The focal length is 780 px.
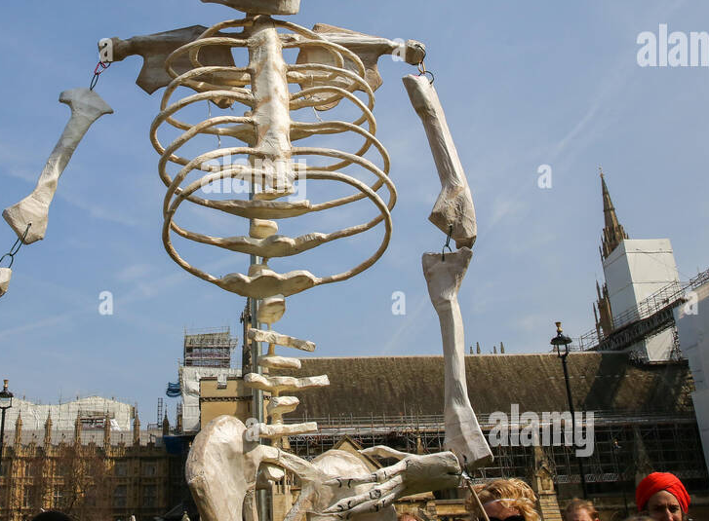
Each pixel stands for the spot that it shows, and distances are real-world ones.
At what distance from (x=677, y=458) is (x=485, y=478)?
11755mm

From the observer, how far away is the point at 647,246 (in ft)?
186

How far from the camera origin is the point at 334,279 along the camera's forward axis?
19.8 ft

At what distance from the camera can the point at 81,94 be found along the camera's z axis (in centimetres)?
637

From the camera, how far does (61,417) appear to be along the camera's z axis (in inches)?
2782

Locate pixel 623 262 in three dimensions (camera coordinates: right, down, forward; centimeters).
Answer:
(1816, 4, 5638)

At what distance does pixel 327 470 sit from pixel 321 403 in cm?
4006

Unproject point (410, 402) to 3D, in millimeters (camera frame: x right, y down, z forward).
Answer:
(3028, 8083, 45854)

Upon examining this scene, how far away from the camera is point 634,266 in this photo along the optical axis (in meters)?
55.9

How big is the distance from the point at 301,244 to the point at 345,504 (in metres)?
1.88

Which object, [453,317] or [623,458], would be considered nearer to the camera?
[453,317]

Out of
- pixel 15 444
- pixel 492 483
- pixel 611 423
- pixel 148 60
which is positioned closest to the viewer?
pixel 492 483

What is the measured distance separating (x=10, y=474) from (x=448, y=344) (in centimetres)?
5692

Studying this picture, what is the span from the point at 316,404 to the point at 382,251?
3977 centimetres

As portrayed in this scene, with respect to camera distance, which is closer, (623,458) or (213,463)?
(213,463)

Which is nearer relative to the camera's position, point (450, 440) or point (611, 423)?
point (450, 440)

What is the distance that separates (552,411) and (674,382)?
8466 millimetres

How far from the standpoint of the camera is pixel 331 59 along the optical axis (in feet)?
24.3

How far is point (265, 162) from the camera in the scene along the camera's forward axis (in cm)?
590

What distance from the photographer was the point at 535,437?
1764 inches

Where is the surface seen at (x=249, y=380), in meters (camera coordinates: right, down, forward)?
(-0.80, 0.90, 5.89)

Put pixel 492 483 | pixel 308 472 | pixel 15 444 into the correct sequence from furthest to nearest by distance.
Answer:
1. pixel 15 444
2. pixel 308 472
3. pixel 492 483

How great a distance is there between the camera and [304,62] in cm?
735
